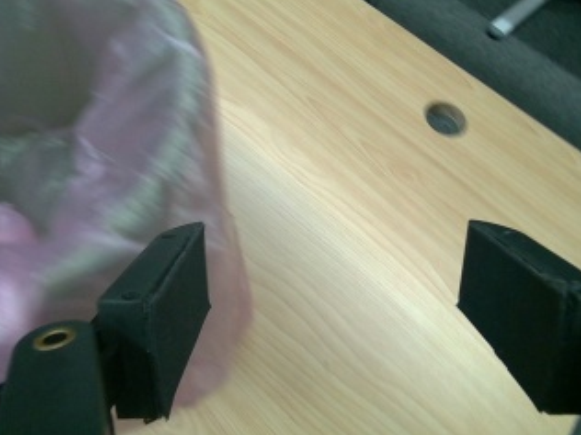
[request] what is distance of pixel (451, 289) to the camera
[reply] 355 millimeters
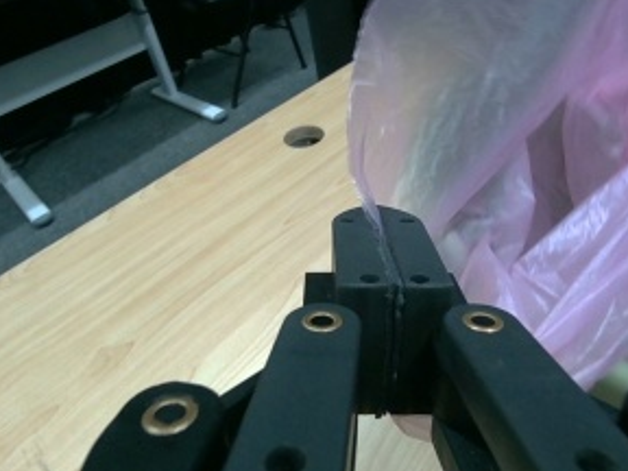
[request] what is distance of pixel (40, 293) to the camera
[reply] 440 millimeters
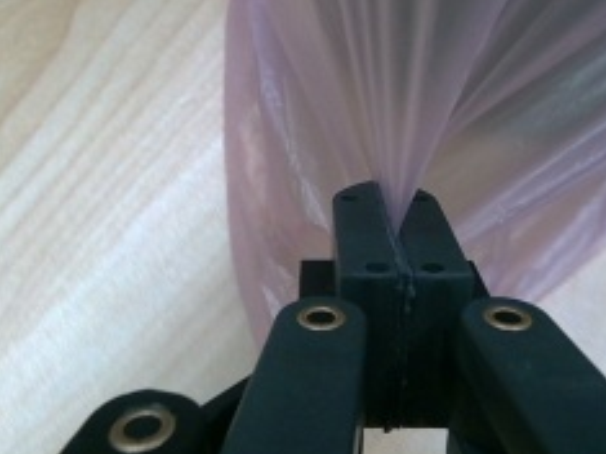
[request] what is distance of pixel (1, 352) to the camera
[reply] 140 millimeters
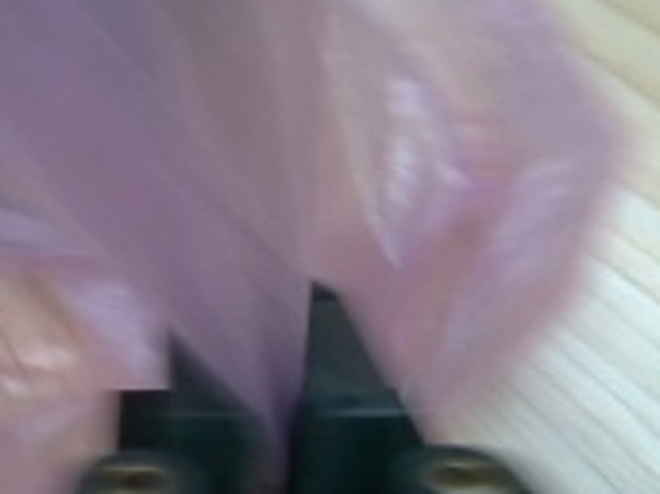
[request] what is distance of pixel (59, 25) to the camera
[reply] 164 millimeters
